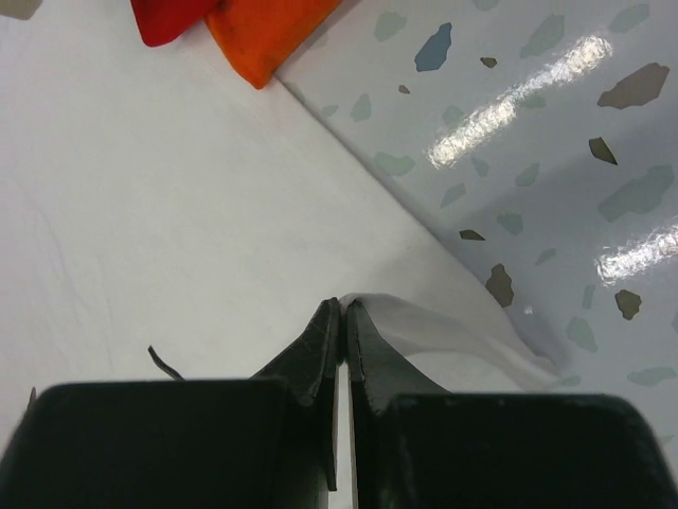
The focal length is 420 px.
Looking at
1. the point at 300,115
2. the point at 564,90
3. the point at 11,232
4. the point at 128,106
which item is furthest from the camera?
the point at 11,232

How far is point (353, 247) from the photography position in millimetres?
206

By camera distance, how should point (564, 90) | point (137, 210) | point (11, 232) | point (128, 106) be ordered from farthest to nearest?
1. point (11, 232)
2. point (137, 210)
3. point (128, 106)
4. point (564, 90)

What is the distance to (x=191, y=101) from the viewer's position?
21.9 centimetres

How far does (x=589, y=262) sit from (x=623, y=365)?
46 millimetres

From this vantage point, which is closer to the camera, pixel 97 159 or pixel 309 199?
pixel 309 199

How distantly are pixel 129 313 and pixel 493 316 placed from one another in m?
0.24

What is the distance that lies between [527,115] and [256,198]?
13.4 cm

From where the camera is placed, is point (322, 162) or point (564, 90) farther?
point (322, 162)

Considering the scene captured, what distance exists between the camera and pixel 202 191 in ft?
0.77

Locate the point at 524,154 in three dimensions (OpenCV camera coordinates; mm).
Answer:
(70, -42, 163)

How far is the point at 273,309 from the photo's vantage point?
0.781 feet

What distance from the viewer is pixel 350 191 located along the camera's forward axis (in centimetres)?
19.8

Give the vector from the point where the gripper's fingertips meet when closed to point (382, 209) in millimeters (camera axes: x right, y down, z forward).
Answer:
(18, -42, 44)

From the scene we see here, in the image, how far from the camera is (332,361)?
93 mm

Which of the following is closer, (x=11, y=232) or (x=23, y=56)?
(x=23, y=56)

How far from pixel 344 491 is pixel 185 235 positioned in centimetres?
18.5

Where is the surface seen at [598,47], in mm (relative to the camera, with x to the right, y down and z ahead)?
(87, -75, 144)

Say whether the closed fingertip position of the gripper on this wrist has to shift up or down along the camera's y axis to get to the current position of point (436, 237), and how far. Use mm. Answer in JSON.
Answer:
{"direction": "up", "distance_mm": 29}

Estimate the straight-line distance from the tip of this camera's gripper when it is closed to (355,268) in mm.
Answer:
61

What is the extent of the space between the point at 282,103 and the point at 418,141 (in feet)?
0.23

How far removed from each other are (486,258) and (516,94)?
66mm

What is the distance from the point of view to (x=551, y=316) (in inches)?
6.96

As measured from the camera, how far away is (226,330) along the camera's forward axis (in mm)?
259

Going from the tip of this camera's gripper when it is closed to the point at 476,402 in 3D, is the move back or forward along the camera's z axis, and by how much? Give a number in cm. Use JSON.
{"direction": "back", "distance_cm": 11.6}

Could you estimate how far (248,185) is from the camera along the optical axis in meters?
0.22

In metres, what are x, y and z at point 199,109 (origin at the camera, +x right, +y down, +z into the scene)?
(-0.078, -0.080, 0.218)
